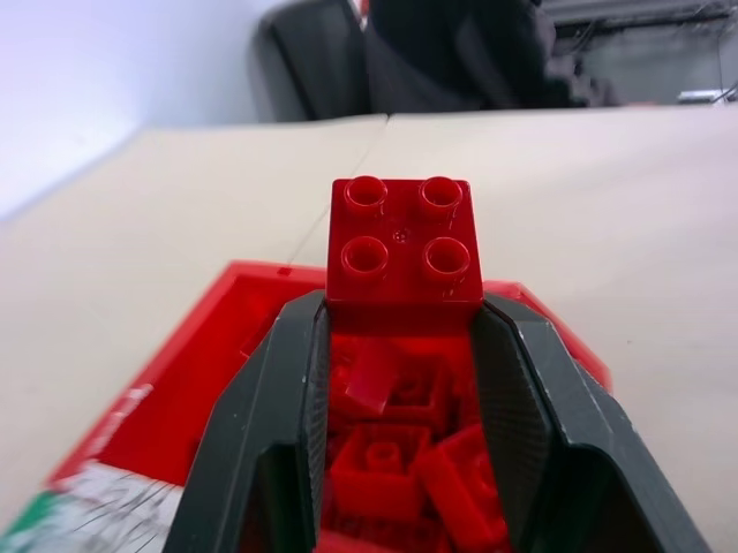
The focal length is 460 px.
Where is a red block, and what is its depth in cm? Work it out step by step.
Position in the image: (404, 256)
Edge pixels: (404, 180), (404, 334)
Apparent size = 334 - 180 = 154 px
True size ≈ 3.6 cm
Distance = focal length × true size / apparent size = 460 × 3.6 / 154 = 10.8 cm
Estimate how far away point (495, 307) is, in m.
0.088
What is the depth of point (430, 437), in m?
0.179
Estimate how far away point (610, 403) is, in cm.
6.3
